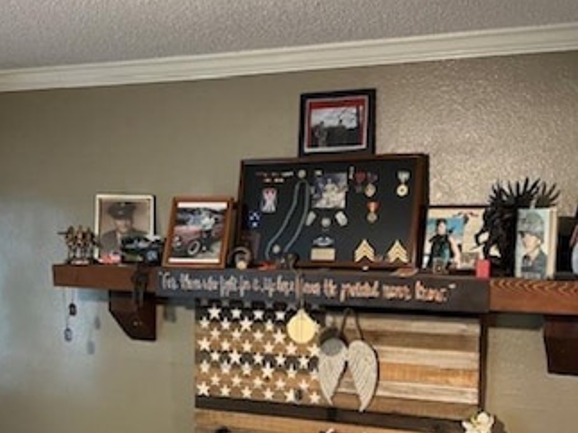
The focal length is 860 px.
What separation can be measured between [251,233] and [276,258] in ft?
0.50

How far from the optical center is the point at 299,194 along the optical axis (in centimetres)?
318

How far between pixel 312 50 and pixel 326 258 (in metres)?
0.76

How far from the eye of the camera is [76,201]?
368cm

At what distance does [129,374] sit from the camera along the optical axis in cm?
352

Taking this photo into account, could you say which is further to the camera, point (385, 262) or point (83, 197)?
point (83, 197)

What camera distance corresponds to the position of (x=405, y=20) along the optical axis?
9.14 ft

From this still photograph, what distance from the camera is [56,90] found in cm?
373

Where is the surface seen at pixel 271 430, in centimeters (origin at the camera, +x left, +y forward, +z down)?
(7, 315, 80)

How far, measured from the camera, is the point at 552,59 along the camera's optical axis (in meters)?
2.87

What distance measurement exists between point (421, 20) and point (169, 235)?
1.23 meters

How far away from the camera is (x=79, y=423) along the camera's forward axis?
11.9 ft

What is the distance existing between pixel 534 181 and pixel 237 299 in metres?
1.11

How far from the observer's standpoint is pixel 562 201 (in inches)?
111

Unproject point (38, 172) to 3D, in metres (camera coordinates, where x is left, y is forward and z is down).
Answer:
(1.10, 3.76, -0.19)

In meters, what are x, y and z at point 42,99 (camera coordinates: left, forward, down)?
(1.08, 3.76, -0.51)

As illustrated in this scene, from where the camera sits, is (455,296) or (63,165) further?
(63,165)

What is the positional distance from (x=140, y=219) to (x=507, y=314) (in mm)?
1511

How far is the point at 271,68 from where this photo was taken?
3297 millimetres

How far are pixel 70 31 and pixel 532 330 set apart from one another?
187 centimetres

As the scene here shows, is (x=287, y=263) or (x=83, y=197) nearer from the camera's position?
(x=287, y=263)
